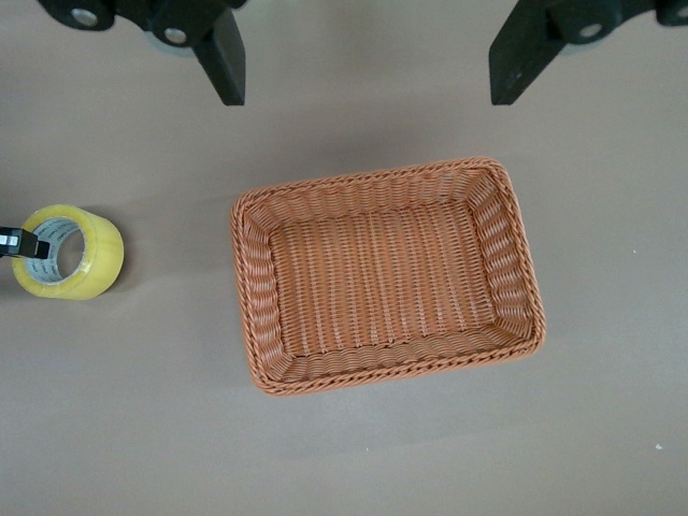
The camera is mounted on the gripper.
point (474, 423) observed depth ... 51 cm
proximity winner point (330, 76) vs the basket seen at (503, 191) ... The basket seen at (503, 191)
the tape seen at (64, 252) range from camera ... 55 cm
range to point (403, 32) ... 60 cm
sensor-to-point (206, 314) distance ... 54 cm
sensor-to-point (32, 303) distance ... 54 cm
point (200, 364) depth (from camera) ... 52 cm
